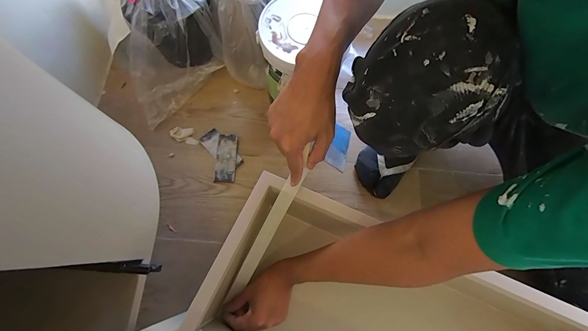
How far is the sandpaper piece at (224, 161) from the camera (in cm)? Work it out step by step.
Opposite edges: (228, 134), (223, 182)
Actual size ≈ 11.3 cm
Size in the image = √((228 − 223)² + (182 − 134)²) = 48 px
Focal length ≈ 260 px
Distance from the camera = focal length × actual size ÷ size in the image = 260 × 11.3 ÷ 48 = 61.2 cm
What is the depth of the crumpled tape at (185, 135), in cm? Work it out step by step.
Opposite edges: (171, 137), (197, 140)
Actual size ≈ 6.2 cm
Size in the image = √((197 − 171)² + (140 − 137)²) = 26 px
Distance from the camera = focal length × actual size ÷ size in the image = 260 × 6.2 ÷ 26 = 62.0 cm
